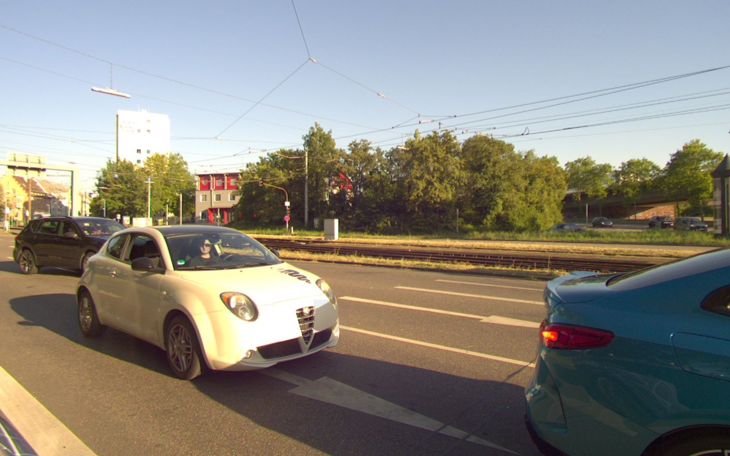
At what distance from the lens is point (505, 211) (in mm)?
50622

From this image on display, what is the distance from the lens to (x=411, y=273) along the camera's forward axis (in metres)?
13.0

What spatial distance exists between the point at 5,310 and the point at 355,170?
4730 cm

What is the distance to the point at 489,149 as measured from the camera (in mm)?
46470

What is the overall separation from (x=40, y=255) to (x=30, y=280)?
40.0 inches

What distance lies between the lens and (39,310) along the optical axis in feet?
24.8

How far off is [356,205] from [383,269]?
43.2 m

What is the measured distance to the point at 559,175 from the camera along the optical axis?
61387mm

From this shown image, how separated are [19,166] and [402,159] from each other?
39.1 meters

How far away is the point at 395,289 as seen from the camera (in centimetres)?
967

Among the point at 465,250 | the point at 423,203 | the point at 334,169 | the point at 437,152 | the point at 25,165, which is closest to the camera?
the point at 465,250

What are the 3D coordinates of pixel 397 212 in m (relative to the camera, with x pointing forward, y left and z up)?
(52.30, -3.80, 1.83)

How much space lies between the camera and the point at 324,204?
59362mm

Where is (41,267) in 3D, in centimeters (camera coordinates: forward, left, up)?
(1260, 924, -109)

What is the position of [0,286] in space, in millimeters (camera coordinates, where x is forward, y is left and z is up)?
(10464, 8657, -1342)

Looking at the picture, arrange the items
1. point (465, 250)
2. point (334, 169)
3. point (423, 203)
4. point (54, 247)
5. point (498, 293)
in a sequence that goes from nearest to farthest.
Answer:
point (498, 293) < point (54, 247) < point (465, 250) < point (423, 203) < point (334, 169)

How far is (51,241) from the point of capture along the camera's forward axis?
40.2 feet

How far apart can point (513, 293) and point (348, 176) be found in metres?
48.3

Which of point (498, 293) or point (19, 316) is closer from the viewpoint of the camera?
point (19, 316)

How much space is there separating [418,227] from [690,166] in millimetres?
53348

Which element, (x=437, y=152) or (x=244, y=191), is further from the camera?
(x=244, y=191)

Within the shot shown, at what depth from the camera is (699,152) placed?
72.1 metres

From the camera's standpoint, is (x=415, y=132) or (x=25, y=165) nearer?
(x=25, y=165)
